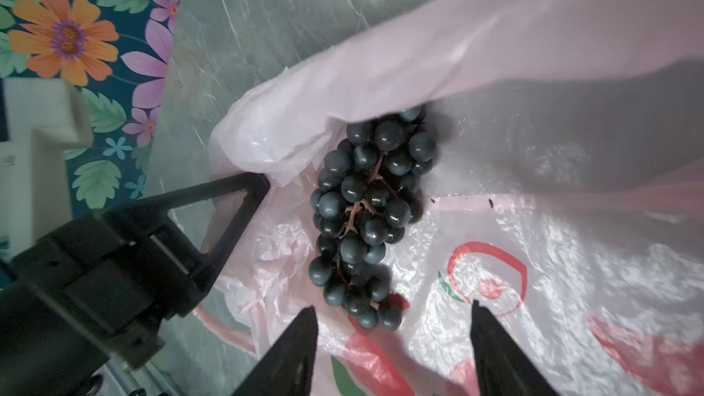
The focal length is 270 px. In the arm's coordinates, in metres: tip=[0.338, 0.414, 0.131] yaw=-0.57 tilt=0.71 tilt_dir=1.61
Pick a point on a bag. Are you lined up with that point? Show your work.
Bag: pixel (629, 289)
Where the gripper would land if lowered vertically: (457, 257)
Offset right in the picture ~ 0.098 m
Offset up in the picture ~ -0.010 m
Picture right, in the arm's axes = (cos(yaw), sin(yaw)) = (cos(-0.57), sin(-0.57)) = (0.842, -0.540)
Picture up, in the arm's axes = (-sin(yaw), cos(yaw)) = (0.540, 0.842)
Move = offset right * picture right + offset up * picture up = 0.098 * (0.842, -0.540) + (-0.010) * (0.540, 0.842) = (0.077, -0.061) m
New position = tip + move = (0.338, 0.414) + (0.077, -0.061) = (0.415, 0.353) m
Distance to move = sqrt(0.077**2 + (-0.061)**2) = 0.098 m
Lined up (within 0.02 m)? 0.098 >= 0.02, so no
